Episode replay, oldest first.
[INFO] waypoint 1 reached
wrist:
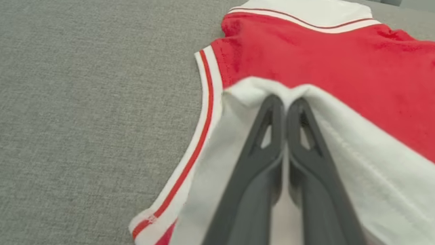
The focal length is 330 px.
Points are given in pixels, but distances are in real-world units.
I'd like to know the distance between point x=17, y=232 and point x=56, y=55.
approx. 12.7 cm
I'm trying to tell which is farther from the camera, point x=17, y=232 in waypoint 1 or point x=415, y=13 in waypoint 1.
point x=415, y=13 in waypoint 1
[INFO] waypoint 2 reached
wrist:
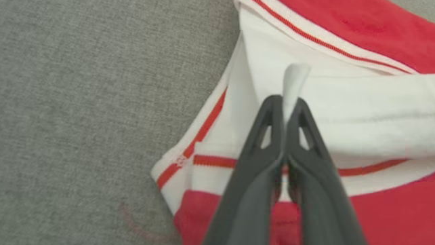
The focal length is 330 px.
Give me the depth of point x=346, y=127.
approx. 13.1 cm
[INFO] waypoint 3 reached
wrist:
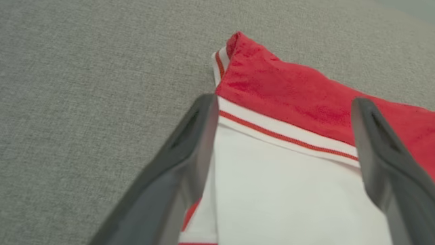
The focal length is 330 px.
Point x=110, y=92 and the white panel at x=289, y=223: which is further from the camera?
point x=110, y=92
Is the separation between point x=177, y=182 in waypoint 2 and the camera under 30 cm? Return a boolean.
true
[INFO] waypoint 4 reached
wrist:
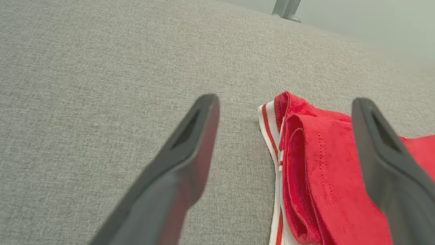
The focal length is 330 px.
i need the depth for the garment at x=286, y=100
approx. 25.2 cm
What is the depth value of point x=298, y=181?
approx. 22.1 cm
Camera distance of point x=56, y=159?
approx. 22.3 cm
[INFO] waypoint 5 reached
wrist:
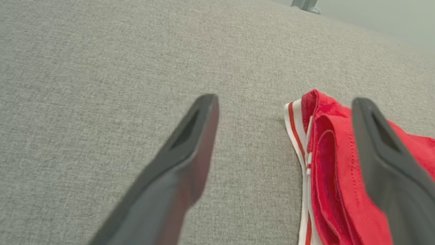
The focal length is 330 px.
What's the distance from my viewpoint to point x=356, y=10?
approx. 77.6 cm
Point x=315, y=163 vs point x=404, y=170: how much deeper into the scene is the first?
approx. 14.3 cm
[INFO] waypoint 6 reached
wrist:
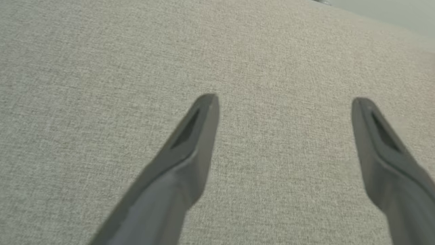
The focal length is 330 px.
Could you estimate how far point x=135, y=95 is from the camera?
approx. 23.7 cm
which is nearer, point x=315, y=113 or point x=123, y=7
point x=315, y=113
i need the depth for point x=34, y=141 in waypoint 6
approx. 20.4 cm
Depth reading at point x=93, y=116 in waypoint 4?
approx. 25.0 cm
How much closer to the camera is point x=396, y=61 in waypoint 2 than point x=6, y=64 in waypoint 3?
4.3 cm
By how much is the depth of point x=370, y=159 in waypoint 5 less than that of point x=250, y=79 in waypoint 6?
19.3 cm
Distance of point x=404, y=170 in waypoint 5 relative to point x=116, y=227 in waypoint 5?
approx. 6.1 cm
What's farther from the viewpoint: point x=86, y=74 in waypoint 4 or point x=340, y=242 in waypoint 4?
point x=86, y=74 in waypoint 4
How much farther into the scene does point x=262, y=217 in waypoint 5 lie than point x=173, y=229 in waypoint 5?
approx. 13.5 cm
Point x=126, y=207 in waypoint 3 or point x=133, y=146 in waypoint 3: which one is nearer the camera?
point x=126, y=207 in waypoint 3
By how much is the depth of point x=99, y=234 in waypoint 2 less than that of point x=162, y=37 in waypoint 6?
15.8 cm
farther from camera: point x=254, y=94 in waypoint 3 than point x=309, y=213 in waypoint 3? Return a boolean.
true
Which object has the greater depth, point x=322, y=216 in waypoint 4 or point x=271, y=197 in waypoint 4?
point x=271, y=197 in waypoint 4
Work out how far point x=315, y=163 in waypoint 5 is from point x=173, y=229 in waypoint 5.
approx. 15.6 cm
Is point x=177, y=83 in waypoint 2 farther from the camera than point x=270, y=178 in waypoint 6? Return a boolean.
false
